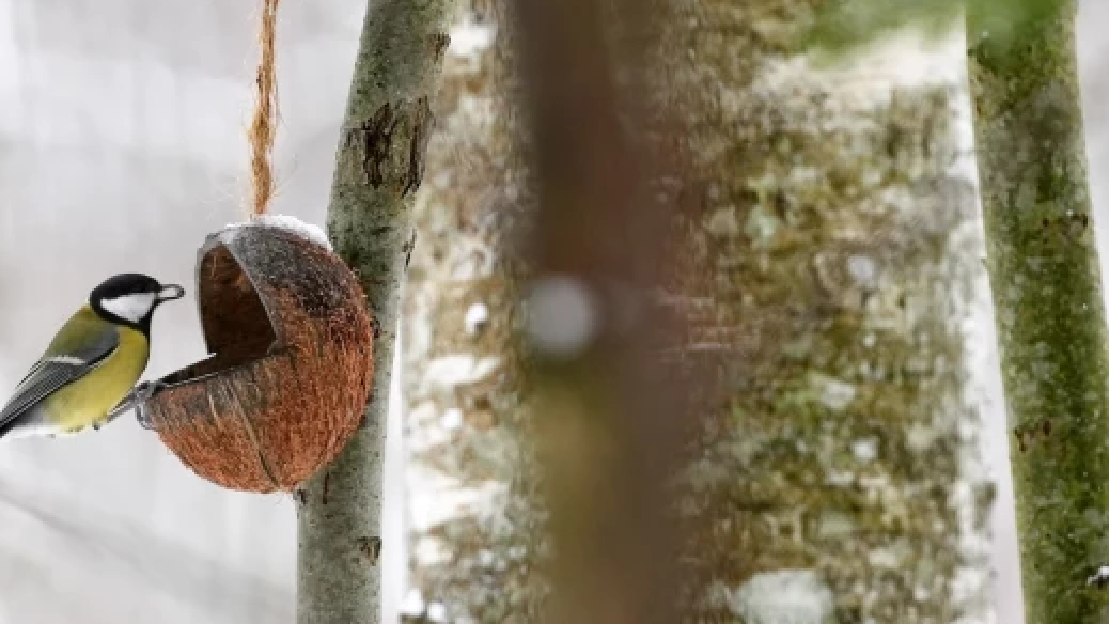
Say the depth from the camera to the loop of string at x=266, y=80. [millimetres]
883 millimetres.
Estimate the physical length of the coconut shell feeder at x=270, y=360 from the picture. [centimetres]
9.7 centimetres.
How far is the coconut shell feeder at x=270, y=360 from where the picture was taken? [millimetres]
876 millimetres.
